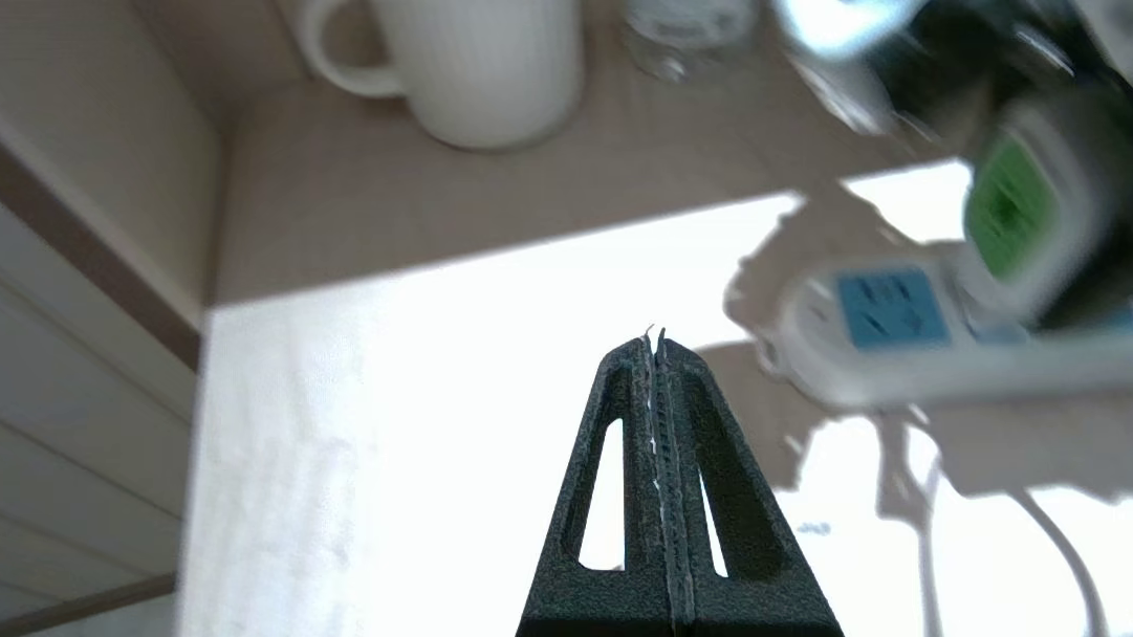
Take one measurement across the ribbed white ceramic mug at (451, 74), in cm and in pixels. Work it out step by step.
Real size ~ 13.1 cm
Edge pixels: (322, 74), (583, 74)
Apparent size = 583 - 322 = 261 px
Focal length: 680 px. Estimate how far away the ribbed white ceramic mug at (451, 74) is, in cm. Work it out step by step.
Depth = focal length * real size / apparent size = 680 * 13.1 / 261 = 34.1 cm
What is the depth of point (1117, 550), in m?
0.244
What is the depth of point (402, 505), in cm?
26.9
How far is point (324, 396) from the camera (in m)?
0.296
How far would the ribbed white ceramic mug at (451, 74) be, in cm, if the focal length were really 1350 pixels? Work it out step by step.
Depth = focal length * real size / apparent size = 1350 * 13.1 / 261 = 67.8 cm
